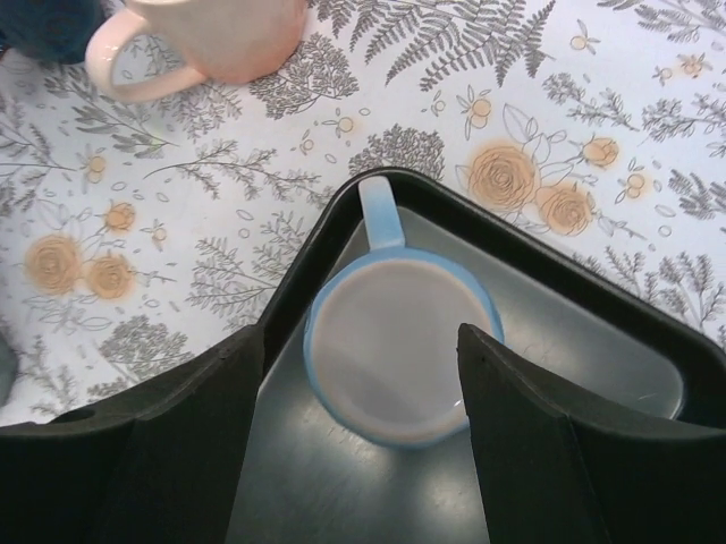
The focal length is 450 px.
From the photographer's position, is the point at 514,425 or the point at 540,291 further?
the point at 540,291

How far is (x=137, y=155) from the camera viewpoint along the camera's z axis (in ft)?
0.93

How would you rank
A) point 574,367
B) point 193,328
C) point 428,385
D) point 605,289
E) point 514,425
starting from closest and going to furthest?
point 514,425 < point 428,385 < point 605,289 < point 574,367 < point 193,328

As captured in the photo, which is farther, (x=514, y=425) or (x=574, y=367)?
(x=574, y=367)

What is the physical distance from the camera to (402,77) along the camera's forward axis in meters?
0.27

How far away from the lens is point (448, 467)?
0.843 feet

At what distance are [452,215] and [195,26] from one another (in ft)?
0.52

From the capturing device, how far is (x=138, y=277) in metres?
0.28

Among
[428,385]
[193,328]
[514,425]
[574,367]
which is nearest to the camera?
[514,425]

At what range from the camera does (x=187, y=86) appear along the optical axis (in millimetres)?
258

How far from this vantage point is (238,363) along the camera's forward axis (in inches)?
4.70

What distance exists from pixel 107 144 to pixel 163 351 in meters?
0.14

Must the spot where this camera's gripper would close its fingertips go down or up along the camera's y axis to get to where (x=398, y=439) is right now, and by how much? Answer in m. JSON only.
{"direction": "down", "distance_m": 0.044}

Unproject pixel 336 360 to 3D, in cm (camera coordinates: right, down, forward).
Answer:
(-1.1, 3.3, 17.5)

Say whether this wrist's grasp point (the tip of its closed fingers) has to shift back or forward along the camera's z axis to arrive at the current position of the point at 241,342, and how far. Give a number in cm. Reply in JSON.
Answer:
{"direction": "back", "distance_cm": 2.6}

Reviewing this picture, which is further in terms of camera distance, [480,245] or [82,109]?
[82,109]

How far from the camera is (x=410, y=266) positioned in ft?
0.57

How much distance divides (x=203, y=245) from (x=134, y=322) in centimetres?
6.6

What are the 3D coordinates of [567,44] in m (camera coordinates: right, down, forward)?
(0.119, -0.136, 0.258)

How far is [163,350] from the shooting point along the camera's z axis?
0.28 m

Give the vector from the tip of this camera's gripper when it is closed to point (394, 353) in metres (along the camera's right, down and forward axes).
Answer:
(0.013, 0.010, 0.024)

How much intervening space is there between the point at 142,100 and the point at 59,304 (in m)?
0.15

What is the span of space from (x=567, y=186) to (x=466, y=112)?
0.07m

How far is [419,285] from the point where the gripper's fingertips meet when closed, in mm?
37

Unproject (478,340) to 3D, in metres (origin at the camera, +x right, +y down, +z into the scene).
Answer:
(0.032, 0.018, 0.123)

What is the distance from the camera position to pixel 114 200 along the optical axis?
284 mm

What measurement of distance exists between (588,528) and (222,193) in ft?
0.85
